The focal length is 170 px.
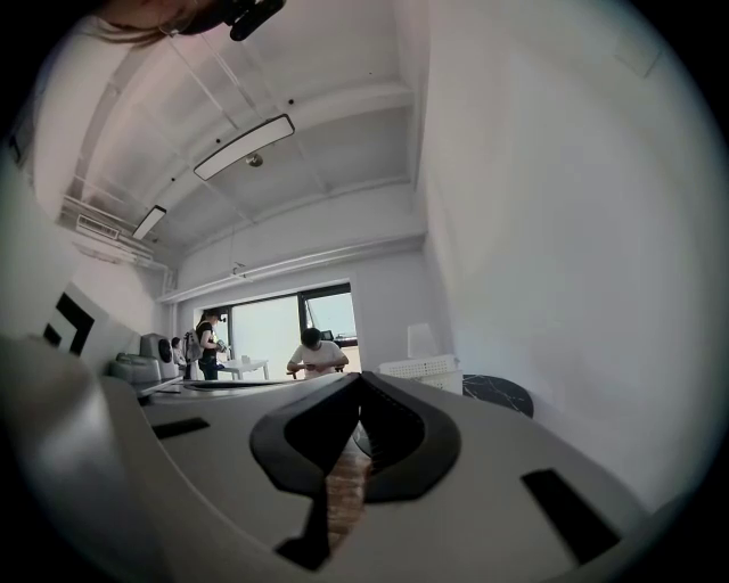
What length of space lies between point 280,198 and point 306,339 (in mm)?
2334

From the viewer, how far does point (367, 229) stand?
226.8 centimetres

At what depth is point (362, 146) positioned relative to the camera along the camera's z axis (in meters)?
1.88

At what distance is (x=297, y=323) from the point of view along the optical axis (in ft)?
8.94

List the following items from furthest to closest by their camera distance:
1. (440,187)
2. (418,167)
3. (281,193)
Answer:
(281,193)
(418,167)
(440,187)

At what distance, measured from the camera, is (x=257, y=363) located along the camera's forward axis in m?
2.13

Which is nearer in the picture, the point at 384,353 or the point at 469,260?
the point at 469,260

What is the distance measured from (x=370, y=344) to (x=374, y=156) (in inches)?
101.12

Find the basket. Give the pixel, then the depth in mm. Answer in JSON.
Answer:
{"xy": [424, 367], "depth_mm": 783}

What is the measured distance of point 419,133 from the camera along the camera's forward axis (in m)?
1.37

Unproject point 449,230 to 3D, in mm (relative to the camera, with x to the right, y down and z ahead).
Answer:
(640, -452, 1193)

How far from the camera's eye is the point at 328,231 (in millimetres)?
2370

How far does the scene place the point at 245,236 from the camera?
106.10 inches

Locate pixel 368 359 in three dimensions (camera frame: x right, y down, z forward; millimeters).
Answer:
(49, 900, 2156)

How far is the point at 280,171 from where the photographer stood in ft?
6.74

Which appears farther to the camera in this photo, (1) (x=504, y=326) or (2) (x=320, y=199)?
(2) (x=320, y=199)

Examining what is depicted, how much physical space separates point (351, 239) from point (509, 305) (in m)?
1.62

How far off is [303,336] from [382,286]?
116.2cm
